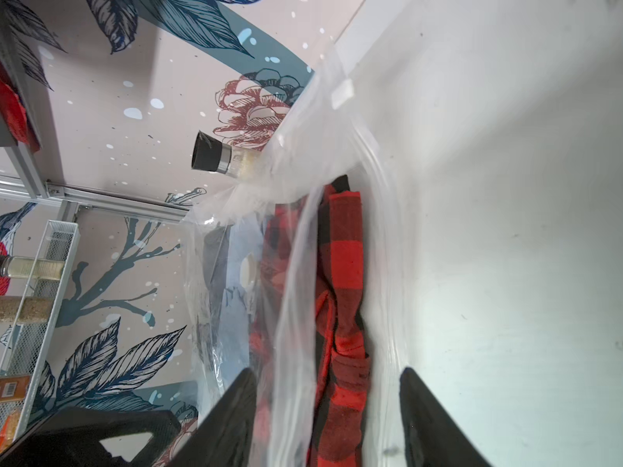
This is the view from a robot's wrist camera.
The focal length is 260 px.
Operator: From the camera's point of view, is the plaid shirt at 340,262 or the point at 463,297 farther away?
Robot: The plaid shirt at 340,262
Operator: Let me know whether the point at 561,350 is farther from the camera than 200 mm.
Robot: No
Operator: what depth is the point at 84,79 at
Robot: 467 mm
